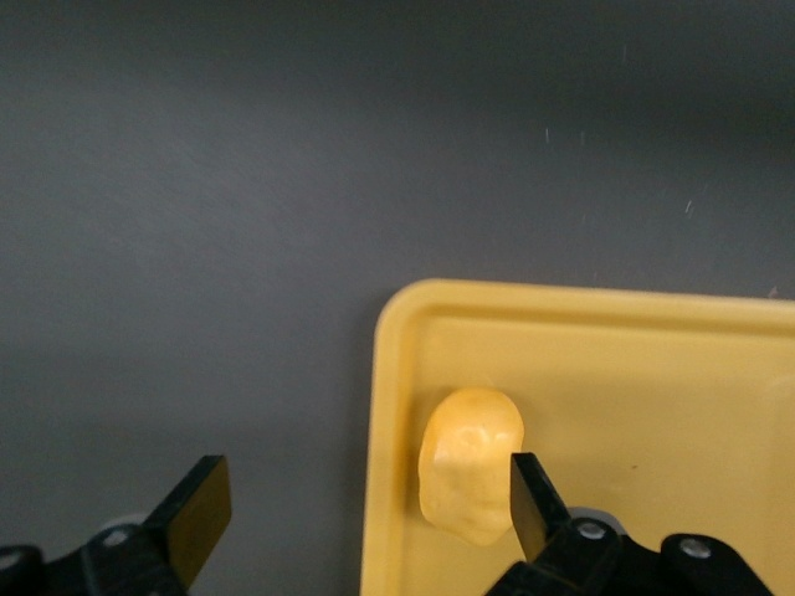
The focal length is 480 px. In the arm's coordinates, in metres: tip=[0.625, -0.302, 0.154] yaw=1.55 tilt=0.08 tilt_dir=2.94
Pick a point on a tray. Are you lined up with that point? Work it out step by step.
Tray: at (655, 397)
Going straight down, the gripper lands at: (382, 402)
Gap right in the image ~ 0.184 m
Gap up in the image ~ -0.007 m
Image right, in the arm's axes = (cos(yaw), sin(yaw)) = (cos(1.55), sin(1.55)) = (0.021, 1.000)
Image up, in the arm's axes = (-sin(yaw), cos(yaw)) = (-1.000, 0.021)
Move = gap right * image right + gap up * image up = 0.184 * (0.021, 1.000) + (-0.007) * (-1.000, 0.021) = (0.011, 0.184) m
Target = tip + move = (0.625, -0.302) + (0.011, 0.184) = (0.636, -0.118) m
Length of the move = sqrt(0.011**2 + 0.184**2) = 0.184 m
Lined up (within 0.02 m)? 0.184 >= 0.02, so no
